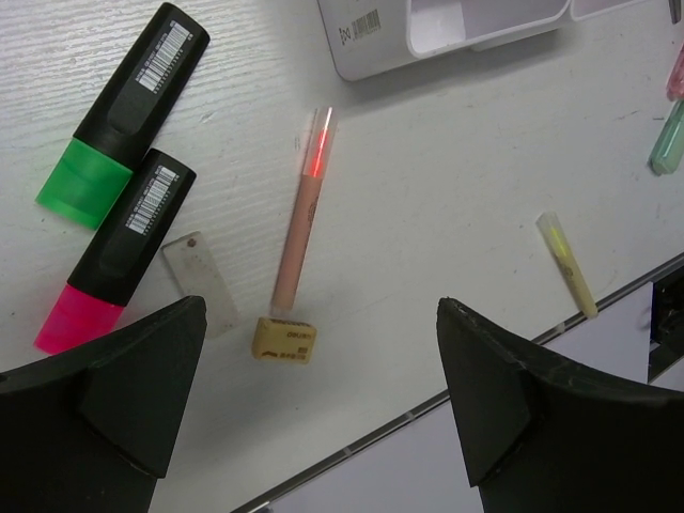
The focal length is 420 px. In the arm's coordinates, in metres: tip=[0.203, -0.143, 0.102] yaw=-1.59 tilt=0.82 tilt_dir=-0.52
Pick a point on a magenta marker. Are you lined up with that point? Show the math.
Magenta marker: pixel (110, 269)
Where the gripper would land if it went straight down: (248, 262)
Gap right in the picture: about -0.067 m
Gap up in the picture: about 0.006 m
Picture right, in the arm's axes = (cos(yaw), sin(yaw)) = (cos(-1.59), sin(-1.59)) = (-0.019, -1.000)
Picture up, in the arm's axes = (-sin(yaw), cos(yaw)) = (1.000, -0.019)
Move = gap right * picture right + gap up * picture up = -0.067 * (-0.019, -1.000) + 0.006 * (1.000, -0.019) = (0.007, 0.067) m
New position = tip + move = (0.203, -0.143) + (0.007, 0.067) = (0.210, -0.076) m
Length of the move = sqrt(0.007^2 + 0.067^2) = 0.067 m
Lined up (within 0.02 m)? 0.067 >= 0.02, so no
